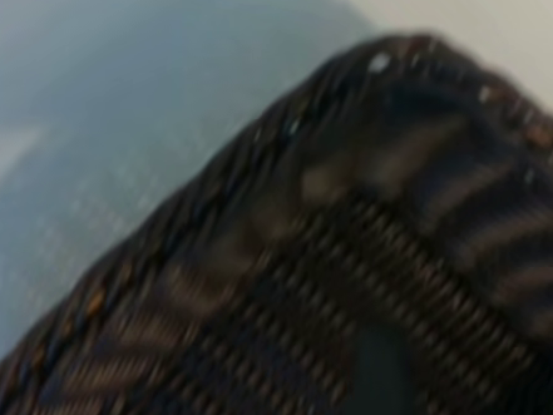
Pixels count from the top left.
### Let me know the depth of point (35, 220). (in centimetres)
25.0

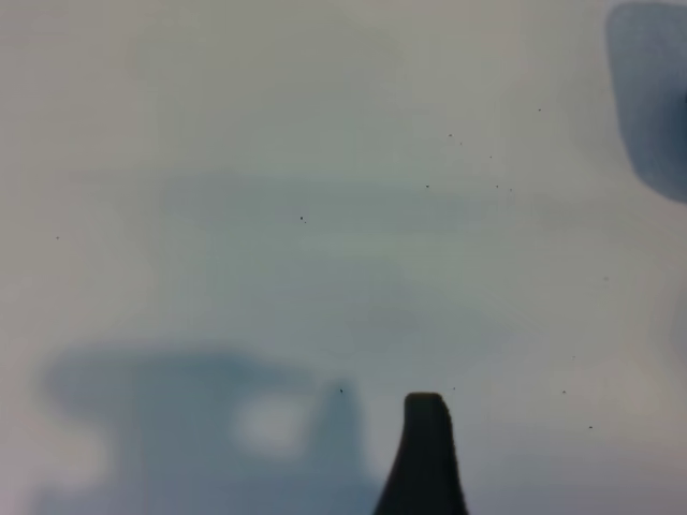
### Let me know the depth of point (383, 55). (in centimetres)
37.9

